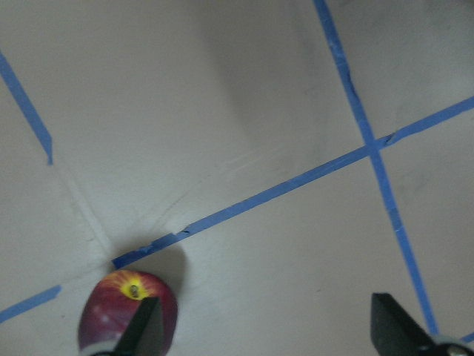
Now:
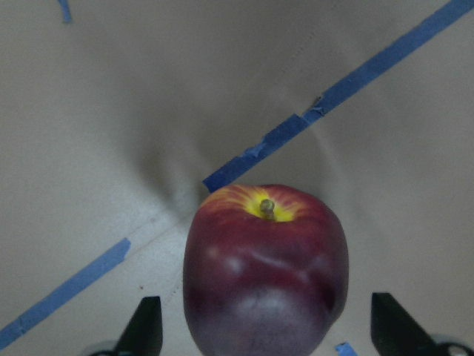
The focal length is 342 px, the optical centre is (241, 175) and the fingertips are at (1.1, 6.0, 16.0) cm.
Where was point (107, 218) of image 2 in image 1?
[51, 271]
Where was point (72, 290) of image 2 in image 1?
[20, 309]
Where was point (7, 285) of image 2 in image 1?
out of view
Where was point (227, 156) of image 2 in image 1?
[128, 249]
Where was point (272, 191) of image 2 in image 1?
[143, 279]
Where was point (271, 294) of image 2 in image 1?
[118, 337]
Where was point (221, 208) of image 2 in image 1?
[108, 286]
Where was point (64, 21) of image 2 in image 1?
[47, 164]
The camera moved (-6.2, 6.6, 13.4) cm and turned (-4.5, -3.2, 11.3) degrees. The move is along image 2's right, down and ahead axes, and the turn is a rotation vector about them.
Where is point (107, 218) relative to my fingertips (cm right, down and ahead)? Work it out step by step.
Match in image 1: (51, 271)
Lens distortion: small
Corrected for the turn = (51, 271) rotated by (4.5, 3.2, -11.3) degrees = (98, 272)
Shift in y = 272 - 218 = 54 px
Pixels from centre = 272 - 175 = 97 px
Depth = (focal length × move down - pixels from centre × move ahead) / shift = (342 × 6.6 - 97 × 13.4) / 54 = (2257.2 - 1299.8) / 54 = 957.4 / 54 = 17.7 cm
Right of the camera = (x - centre x) × depth / focal length = (107 - 241) × 17.7 / 342 = -6.9 cm
Down from the camera = (y - centre y) × depth / focal length = (218 - 175) × 17.7 / 342 = 2.2 cm
Offset = (right, down, depth) - fingertips = (-6.9, 2.2, 17.7) - (1.1, 6.0, 16.0) = (-8.0, -3.8, 1.7) cm
Would the fingertips close on that exact spot? no
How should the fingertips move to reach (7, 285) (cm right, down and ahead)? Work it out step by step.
Match in image 1: out of view, so can't triangulate
Depth by eye ≈ 18.2 cm
Right of the camera = (x - centre x) × depth / focal length = (7 - 241) × 18.2 / 342 = -12.5 cm
Down from the camera = (y - centre y) × depth / focal length = (285 - 175) × 18.2 / 342 = 5.9 cm
Offset = (right, down, depth) - fingertips = (-12.5, 5.9, 18.2) - (1.1, 6.0, 16.0) = (-13.6, -0.1, 2.2) cm
Would the fingertips close on that exact spot? no
